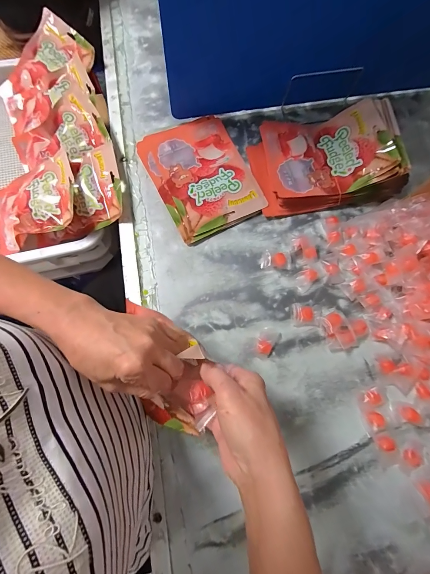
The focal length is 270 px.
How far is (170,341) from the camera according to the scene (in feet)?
0.946

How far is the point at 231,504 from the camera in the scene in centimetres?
39.2

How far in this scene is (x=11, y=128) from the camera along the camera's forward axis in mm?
572

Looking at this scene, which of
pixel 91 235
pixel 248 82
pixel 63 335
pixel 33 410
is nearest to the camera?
pixel 33 410

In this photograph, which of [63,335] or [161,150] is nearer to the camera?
[63,335]

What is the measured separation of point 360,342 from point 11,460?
1.520 feet

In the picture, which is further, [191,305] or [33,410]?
[191,305]

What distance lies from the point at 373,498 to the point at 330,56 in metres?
0.805

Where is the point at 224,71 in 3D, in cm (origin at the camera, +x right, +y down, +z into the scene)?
(1.9, -44.1, 52.6)

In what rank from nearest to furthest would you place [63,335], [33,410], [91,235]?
[33,410], [63,335], [91,235]

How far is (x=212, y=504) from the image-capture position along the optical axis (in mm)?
393

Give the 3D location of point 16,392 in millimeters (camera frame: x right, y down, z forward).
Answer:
(-153, 79, 213)

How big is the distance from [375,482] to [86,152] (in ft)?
2.390

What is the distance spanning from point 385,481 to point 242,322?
0.297m

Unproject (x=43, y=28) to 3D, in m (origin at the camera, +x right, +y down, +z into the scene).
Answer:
(-0.369, -0.558, 0.546)

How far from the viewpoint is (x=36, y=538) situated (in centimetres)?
17.8

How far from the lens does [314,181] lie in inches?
18.68

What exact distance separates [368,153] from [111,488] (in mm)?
579

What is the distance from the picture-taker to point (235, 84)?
564mm

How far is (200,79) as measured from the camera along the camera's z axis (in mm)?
517

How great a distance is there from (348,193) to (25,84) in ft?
2.352

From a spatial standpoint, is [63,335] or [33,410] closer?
[33,410]

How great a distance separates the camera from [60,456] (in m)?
0.217
